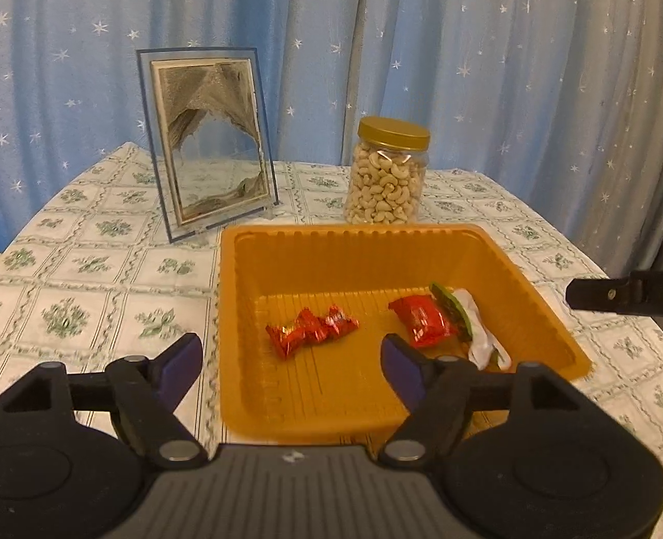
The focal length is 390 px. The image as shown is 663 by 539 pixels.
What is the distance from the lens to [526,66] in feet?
2.480

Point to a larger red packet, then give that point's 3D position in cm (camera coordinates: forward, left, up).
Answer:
(424, 325), at (32.2, -8.0, -4.8)

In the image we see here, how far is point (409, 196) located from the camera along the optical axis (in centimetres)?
48.2

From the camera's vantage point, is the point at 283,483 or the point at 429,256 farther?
the point at 429,256

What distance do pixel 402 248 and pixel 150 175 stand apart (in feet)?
1.425

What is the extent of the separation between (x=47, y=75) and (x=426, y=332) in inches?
31.39

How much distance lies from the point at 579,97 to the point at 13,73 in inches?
50.95

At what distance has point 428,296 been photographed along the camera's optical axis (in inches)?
13.66

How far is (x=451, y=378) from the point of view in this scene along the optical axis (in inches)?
3.61

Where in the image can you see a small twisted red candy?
(311, 330)

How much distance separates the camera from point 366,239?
1.215 feet

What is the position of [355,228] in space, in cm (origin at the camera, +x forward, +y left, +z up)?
(36.8, -2.3, 3.9)

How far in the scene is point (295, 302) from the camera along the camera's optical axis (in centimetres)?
37.0

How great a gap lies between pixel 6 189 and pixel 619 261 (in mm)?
1842

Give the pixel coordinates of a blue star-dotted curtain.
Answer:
(509,49)

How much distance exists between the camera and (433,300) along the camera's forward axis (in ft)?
1.135

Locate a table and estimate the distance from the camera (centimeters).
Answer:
(60, 276), 33.8 centimeters

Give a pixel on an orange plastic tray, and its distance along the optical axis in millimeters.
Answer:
(354, 240), 368 millimeters

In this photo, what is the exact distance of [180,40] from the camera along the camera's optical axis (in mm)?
578

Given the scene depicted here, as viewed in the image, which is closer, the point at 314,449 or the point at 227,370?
the point at 314,449

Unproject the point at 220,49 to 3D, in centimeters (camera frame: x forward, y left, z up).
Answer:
(40.2, 13.1, 26.8)

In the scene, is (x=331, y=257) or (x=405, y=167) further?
(x=405, y=167)
